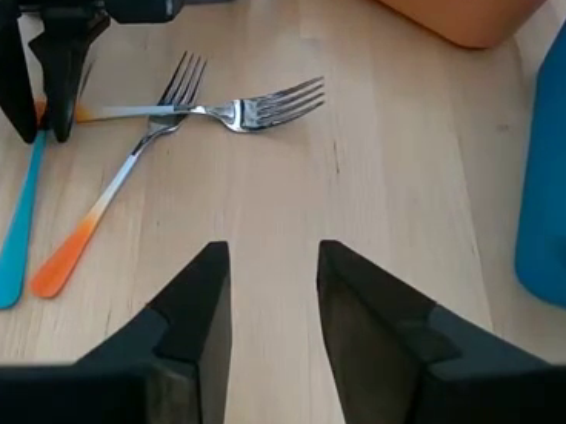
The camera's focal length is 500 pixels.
the surface at (534,341) depth (from camera): 26.9 centimetres
the surface at (262,214) depth (from camera): 28.8 centimetres
the surface at (51,155) depth (from camera): 29.5 centimetres
the surface at (171,258) depth (from camera): 27.3 centimetres
the surface at (528,309) depth (from camera): 27.6 centimetres
